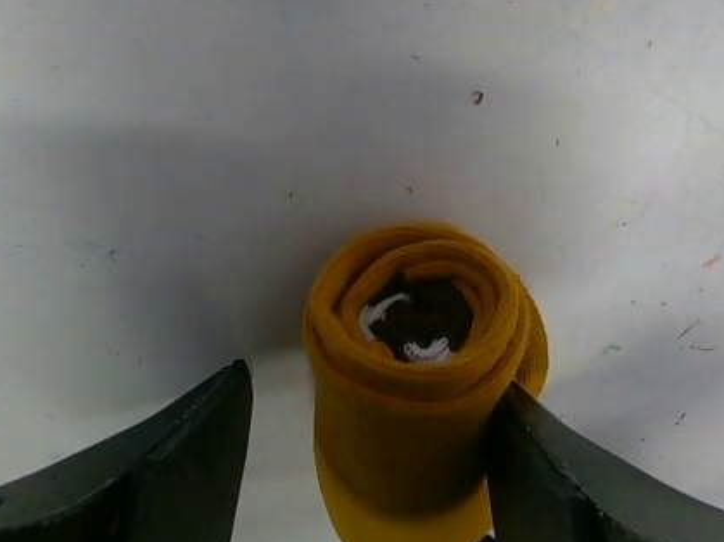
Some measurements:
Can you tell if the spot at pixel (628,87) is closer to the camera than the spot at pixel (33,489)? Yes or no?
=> no
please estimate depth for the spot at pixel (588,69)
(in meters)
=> 0.139
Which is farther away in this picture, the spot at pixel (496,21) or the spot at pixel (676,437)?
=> spot at pixel (676,437)
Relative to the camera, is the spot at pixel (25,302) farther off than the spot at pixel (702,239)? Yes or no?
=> no
